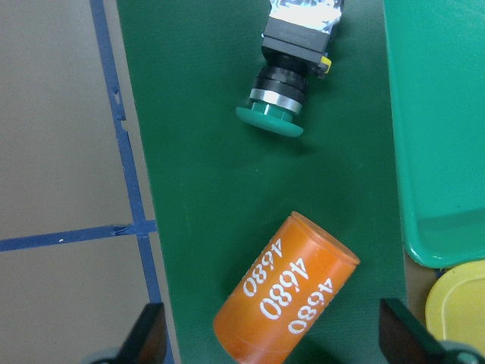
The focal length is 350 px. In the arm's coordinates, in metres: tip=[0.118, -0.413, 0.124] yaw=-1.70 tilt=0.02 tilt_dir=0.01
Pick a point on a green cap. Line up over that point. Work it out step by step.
Green cap: pixel (271, 117)
Spot straight below the gripper: (268, 296)
Gap right in the image: about 0.005 m
Gap up in the image: about 0.089 m
Image right, in the arm's axes = (cos(yaw), sin(yaw)) = (cos(-1.70), sin(-1.70)) = (-0.129, -0.992)
Image up, in the arm's axes = (-sin(yaw), cos(yaw)) = (0.992, -0.129)
Move = gap right * image right + gap up * image up = 0.005 * (-0.129, -0.992) + 0.089 * (0.992, -0.129) = (0.088, -0.016) m
New position = tip + move = (0.118, -0.413) + (0.088, -0.016) = (0.206, -0.429) m
Length of the move = sqrt(0.088^2 + (-0.016)^2) = 0.089 m
Lined up to begin with (within 0.02 m)? 0.089 >= 0.02, so no
